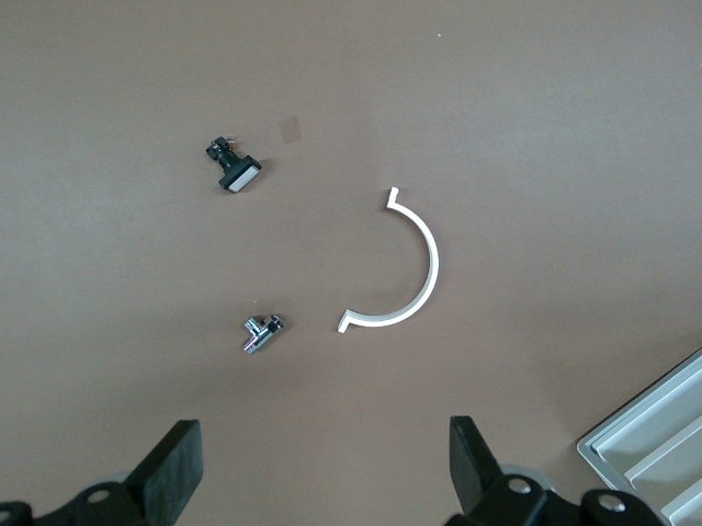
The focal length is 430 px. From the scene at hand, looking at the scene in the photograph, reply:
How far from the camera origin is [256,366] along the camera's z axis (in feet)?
1.866

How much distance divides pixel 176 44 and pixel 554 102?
1.553 ft

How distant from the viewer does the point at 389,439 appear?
1.902 feet

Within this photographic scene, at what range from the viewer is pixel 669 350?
0.561 m

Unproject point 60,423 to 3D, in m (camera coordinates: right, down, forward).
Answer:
(-0.406, 0.216, 0.582)

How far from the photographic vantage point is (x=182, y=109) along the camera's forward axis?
529 millimetres

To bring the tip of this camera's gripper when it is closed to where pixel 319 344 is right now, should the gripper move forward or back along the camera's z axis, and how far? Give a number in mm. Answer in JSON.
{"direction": "forward", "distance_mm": 400}

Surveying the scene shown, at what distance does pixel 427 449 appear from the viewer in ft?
1.907

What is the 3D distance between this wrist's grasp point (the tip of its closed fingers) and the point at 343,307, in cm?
39.3

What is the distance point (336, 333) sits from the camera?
0.562 meters

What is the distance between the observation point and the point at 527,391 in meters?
0.569

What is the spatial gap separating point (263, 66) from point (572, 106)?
0.385m

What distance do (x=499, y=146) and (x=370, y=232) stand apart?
0.195 meters

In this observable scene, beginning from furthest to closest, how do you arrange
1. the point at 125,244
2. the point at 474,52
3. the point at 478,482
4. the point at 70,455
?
the point at 70,455 > the point at 125,244 > the point at 474,52 > the point at 478,482

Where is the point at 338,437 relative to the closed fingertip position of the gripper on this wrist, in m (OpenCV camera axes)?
(-0.012, 0.171, 0.416)

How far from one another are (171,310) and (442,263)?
1.187 ft

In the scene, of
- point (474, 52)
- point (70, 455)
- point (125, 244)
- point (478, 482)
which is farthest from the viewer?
point (70, 455)

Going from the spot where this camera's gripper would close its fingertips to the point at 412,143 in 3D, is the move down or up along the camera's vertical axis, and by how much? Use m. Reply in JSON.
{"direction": "up", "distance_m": 0.218}

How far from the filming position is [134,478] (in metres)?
0.116

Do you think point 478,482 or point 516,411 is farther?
point 516,411

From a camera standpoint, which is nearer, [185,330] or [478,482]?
[478,482]

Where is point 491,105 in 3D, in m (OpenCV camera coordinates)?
(0.171, -0.201, 0.525)

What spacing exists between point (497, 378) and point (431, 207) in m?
0.245

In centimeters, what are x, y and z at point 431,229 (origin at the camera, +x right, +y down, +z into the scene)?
(9.9, -4.9, 54.4)

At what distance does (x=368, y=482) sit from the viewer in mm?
588

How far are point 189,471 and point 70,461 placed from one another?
0.598m

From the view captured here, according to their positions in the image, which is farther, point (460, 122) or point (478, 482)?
point (460, 122)
